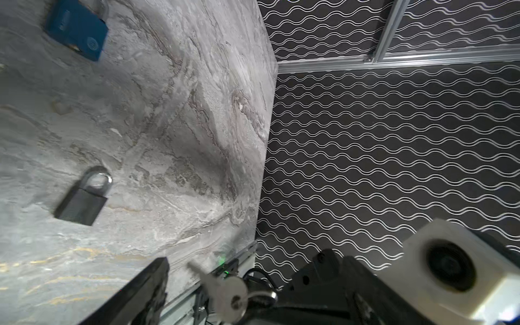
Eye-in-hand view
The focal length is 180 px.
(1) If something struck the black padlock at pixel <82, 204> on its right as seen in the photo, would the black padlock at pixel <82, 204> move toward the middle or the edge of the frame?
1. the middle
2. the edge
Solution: 2. the edge
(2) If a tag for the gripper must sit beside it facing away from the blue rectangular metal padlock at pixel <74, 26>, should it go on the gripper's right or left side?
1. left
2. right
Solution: 2. right
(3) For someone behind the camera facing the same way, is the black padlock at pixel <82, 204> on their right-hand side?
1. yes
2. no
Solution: 2. no
